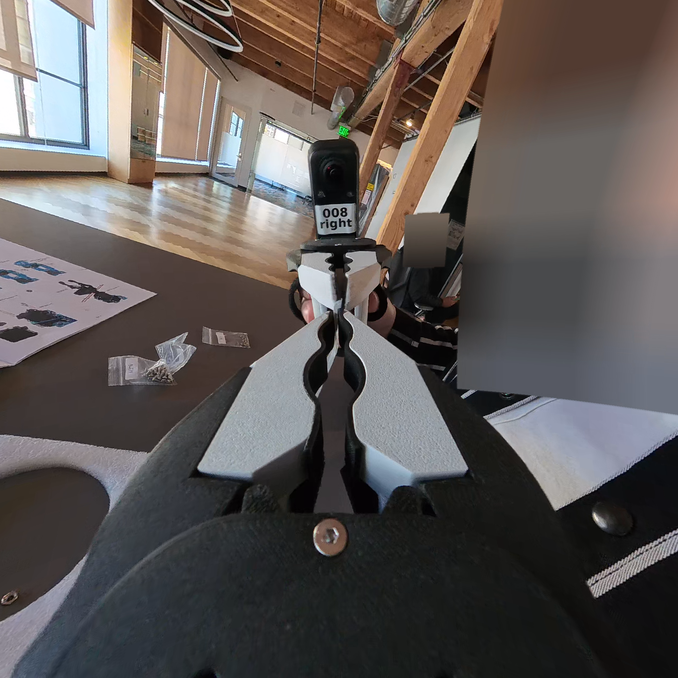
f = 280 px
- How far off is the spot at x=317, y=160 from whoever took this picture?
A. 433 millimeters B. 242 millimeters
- B
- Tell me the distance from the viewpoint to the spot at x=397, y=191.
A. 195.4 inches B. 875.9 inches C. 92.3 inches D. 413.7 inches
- C
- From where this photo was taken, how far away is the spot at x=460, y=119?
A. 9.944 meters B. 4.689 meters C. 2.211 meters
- B
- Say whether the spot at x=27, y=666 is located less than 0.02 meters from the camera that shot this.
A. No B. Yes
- A
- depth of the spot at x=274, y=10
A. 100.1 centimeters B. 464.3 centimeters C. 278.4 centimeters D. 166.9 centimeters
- B
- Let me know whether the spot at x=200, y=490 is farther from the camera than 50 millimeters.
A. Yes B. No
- A
